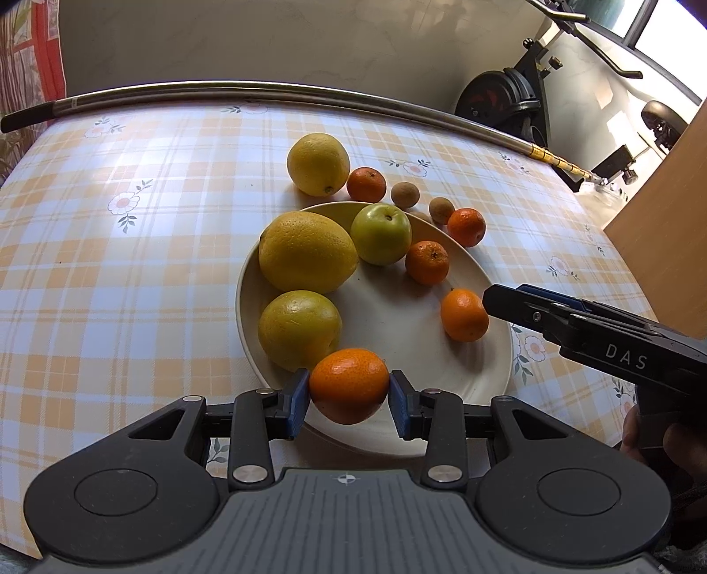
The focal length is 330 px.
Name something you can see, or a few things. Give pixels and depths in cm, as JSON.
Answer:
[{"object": "green apple", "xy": [381, 234], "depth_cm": 23.4}, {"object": "checked tablecloth", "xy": [133, 265], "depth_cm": 20.8}, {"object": "mandarin", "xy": [349, 383], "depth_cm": 12.3}, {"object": "yellow-green citrus", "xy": [299, 329], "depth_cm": 16.8}, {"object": "exercise bike", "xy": [508, 97], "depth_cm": 101.5}, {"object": "large lemon", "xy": [307, 252], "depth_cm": 19.1}]

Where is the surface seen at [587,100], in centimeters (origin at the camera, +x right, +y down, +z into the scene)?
(99.4, -82.5, 91.1)

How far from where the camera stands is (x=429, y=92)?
134.5 cm

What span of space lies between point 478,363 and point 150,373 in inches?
8.90

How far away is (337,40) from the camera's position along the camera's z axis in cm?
106.6

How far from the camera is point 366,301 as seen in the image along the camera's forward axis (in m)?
0.240

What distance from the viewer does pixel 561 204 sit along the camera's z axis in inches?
18.24

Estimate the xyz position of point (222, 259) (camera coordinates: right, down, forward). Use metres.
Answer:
(-0.093, -0.029, 0.233)

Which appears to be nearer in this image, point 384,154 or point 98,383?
point 98,383

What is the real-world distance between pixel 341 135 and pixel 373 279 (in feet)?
0.760

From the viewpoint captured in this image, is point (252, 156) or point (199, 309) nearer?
point (199, 309)

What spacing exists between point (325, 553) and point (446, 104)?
1.783 meters

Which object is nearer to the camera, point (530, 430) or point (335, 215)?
point (530, 430)

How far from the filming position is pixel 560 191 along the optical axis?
49.7 cm

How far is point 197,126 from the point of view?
326 millimetres

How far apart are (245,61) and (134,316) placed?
1.352 metres

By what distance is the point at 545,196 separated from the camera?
18.01 inches

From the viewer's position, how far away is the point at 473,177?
16.06 inches
